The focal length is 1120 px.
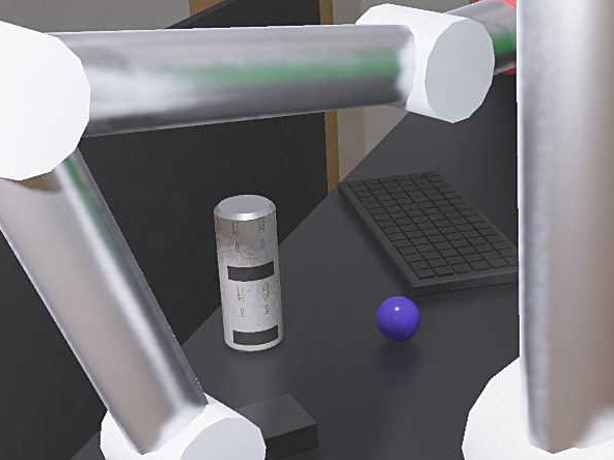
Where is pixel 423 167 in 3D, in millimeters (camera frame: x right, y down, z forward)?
(149, -80, 1430)

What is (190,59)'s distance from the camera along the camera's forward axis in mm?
525

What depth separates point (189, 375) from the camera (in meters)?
0.57

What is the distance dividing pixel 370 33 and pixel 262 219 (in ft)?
1.17

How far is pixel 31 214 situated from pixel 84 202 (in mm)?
24

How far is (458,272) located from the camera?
1100 mm

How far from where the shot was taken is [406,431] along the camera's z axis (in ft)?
2.87

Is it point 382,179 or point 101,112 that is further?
point 382,179

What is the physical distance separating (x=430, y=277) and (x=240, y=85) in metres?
0.58

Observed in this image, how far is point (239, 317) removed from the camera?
38.89 inches

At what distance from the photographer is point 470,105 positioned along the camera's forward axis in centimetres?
66.5

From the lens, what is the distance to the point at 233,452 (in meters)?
0.59

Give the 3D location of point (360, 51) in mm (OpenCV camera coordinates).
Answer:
(29, -97, 605)

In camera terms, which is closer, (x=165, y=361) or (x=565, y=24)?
(x=565, y=24)

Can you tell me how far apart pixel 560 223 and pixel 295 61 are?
0.571 ft

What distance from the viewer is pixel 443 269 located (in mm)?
1105

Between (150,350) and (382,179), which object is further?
(382,179)
